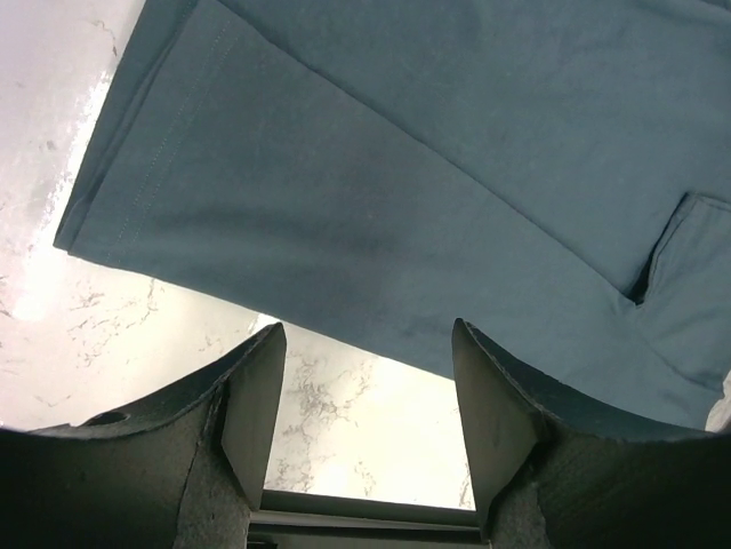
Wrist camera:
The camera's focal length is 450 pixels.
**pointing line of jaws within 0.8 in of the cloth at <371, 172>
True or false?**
False

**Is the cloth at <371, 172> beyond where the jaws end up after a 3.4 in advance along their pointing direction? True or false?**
True

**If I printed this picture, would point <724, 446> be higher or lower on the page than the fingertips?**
Lower

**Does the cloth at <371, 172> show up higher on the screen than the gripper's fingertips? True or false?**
True

